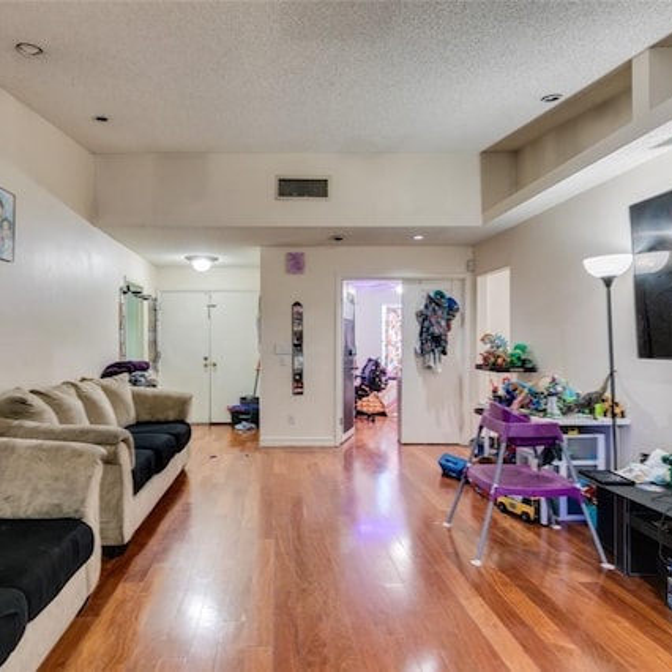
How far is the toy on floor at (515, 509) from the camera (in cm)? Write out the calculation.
Edge pixels: (496, 506), (538, 509)
Physical span ≈ 30.2 cm
Span in the image = √((538 - 496)² + (509 - 506)²) = 42 px
Focal length ≈ 470 px
Depth = focal length × physical span / span in the image = 470 × 30.2 / 42 = 338.0 cm
